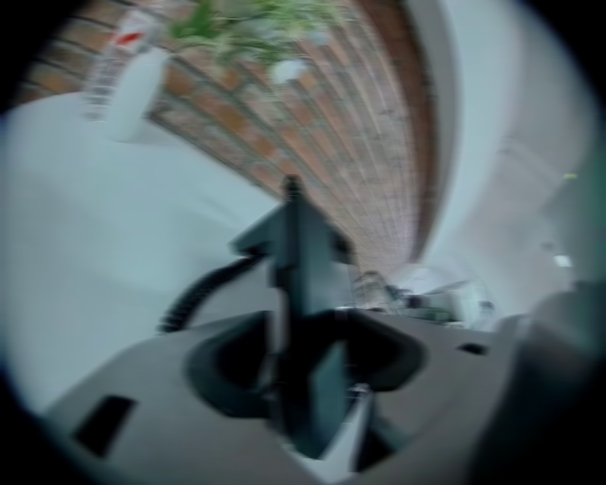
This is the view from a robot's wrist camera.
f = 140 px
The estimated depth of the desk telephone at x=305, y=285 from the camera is 0.082 m.
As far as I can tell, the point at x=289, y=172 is 0.379 m from the camera.
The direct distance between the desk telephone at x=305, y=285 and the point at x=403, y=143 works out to 0.660 m.
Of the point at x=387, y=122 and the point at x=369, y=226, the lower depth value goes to the point at x=387, y=122.
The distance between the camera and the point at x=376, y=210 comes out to 0.680 m.
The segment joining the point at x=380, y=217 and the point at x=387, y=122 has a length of 0.489 m.
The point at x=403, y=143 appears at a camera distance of 0.425 m.
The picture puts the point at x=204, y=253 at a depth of 0.131 m.
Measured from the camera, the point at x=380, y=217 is 0.737 m away.
